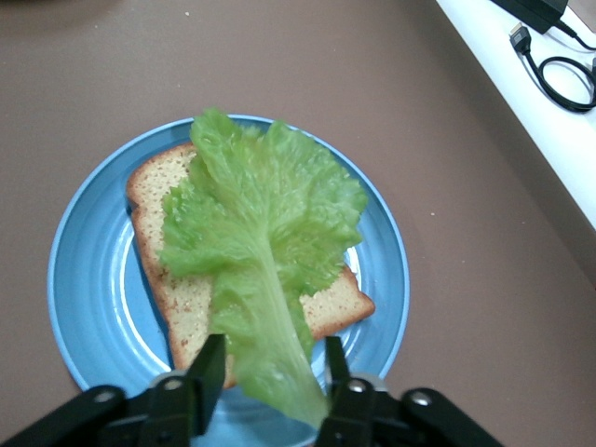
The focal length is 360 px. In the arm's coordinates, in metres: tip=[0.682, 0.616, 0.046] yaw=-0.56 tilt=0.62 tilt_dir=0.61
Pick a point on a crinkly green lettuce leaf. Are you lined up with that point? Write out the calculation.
Crinkly green lettuce leaf: pixel (261, 270)
Where the gripper would land if it went straight down: (276, 356)
Error right in the picture ≈ -0.009 m
Error up in the picture ≈ 0.039 m
Picture right, in the arm's axes = (cos(yaw), sin(yaw)) = (cos(-0.56), sin(-0.56)) = (0.847, -0.531)
Picture up, in the arm's axes = (-sin(yaw), cos(yaw)) = (0.531, 0.847)
Move = error right × picture right + error up × picture up = -0.009 × (0.847, -0.531) + 0.039 × (0.531, 0.847) = (0.013, 0.038) m
New position = tip + move = (0.682, 0.616) + (0.013, 0.038) = (0.695, 0.654) m
Length of the move = √(0.013² + 0.038²) = 0.040 m
Lined up (within 0.02 m)? 0.040 ≥ 0.02, so no
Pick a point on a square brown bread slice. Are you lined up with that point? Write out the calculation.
Square brown bread slice: pixel (186, 307)
Where the gripper would land if it went straight down: (276, 356)
Error right in the picture ≈ -0.042 m
Error up in the picture ≈ 0.026 m
Picture right, in the arm's axes = (cos(yaw), sin(yaw)) = (cos(-0.56), sin(-0.56)) = (0.847, -0.531)
Picture up, in the arm's axes = (-sin(yaw), cos(yaw)) = (0.531, 0.847)
Move = error right × picture right + error up × picture up = -0.042 × (0.847, -0.531) + 0.026 × (0.531, 0.847) = (-0.022, 0.044) m
New position = tip + move = (0.682, 0.616) + (-0.022, 0.044) = (0.660, 0.660) m
Length of the move = √((-0.022)² + 0.044²) = 0.049 m
Lined up (within 0.02 m)? 0.049 ≥ 0.02, so no
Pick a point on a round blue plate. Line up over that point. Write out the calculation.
Round blue plate: pixel (84, 278)
Where the gripper would land if it went straight down: (276, 356)
Error right in the picture ≈ -0.096 m
Error up in the picture ≈ 0.040 m
Picture right, in the arm's axes = (cos(yaw), sin(yaw)) = (cos(-0.56), sin(-0.56)) = (0.847, -0.531)
Picture up, in the arm's axes = (-sin(yaw), cos(yaw)) = (0.531, 0.847)
Move = error right × picture right + error up × picture up = -0.096 × (0.847, -0.531) + 0.040 × (0.531, 0.847) = (-0.060, 0.085) m
New position = tip + move = (0.682, 0.616) + (-0.060, 0.085) = (0.622, 0.701) m
Length of the move = √((-0.060)² + 0.085²) = 0.104 m
Lined up to begin with (within 0.02 m)? 0.104 ≥ 0.02, so no
